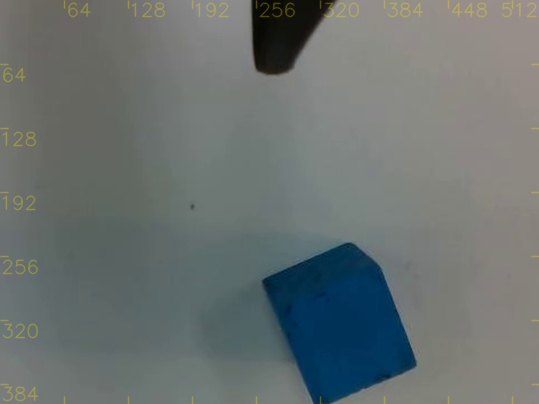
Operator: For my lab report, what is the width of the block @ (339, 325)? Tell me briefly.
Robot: About 0.049 m.
